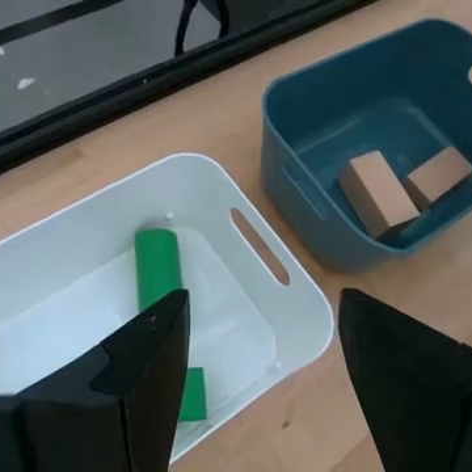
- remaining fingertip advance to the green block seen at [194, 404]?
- 10.1cm
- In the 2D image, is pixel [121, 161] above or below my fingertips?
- above
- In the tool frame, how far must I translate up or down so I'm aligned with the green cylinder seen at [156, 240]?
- down 4.3cm
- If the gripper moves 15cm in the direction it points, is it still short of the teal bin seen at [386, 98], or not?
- yes
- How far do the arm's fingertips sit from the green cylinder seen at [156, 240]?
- 18.9cm
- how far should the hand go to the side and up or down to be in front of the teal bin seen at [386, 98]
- right 13.9cm, up 4.5cm
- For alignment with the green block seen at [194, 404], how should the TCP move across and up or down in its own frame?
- left 2.7cm, down 11.7cm
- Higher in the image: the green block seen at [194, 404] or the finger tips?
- the finger tips
